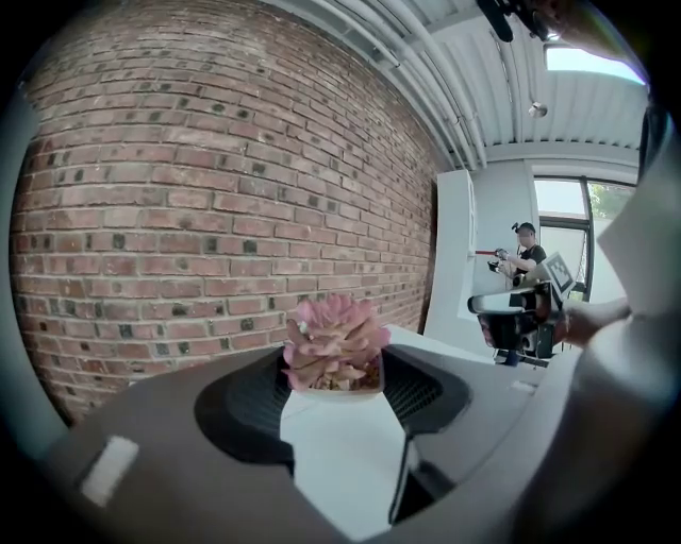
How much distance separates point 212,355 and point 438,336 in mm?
1479

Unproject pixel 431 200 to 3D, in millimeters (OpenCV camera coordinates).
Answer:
(830, -613, 1232)

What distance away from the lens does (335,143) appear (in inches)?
21.99

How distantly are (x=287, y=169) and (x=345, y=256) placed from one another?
0.389 metres

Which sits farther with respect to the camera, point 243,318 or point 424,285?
point 424,285

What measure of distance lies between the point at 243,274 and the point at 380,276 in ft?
2.127

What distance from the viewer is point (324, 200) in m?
0.561

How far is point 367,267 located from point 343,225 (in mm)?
240

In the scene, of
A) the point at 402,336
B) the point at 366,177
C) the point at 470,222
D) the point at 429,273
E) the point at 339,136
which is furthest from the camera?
the point at 429,273

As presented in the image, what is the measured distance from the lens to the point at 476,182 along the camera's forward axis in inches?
71.09

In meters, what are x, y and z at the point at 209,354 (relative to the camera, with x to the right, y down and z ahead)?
(-0.377, 0.251, 0.365)

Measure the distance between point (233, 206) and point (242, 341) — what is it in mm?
400

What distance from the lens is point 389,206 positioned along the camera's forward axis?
829 millimetres

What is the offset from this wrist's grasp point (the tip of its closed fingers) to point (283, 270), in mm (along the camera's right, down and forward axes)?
(-180, -50, 388)

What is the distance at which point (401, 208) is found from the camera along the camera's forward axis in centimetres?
90.9

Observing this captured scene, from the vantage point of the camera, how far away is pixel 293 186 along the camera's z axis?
18.91 inches

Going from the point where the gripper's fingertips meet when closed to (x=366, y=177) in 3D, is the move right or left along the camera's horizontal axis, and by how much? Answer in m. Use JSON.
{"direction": "right", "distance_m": 0.130}

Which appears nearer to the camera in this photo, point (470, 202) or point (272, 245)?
point (272, 245)

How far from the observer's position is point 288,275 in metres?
0.512

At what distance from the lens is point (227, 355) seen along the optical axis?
0.401 meters

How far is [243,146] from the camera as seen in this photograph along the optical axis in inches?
14.14

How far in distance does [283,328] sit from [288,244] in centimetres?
28.6

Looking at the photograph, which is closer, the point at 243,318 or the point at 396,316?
the point at 243,318

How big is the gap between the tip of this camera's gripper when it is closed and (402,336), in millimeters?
822

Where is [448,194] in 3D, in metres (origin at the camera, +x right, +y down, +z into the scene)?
(0.915, -0.616, 1.097)

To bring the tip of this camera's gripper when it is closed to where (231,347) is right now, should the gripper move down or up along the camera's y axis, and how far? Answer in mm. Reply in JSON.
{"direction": "down", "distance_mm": 187}

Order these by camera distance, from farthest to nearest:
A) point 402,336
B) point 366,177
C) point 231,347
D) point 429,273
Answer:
1. point 429,273
2. point 402,336
3. point 366,177
4. point 231,347
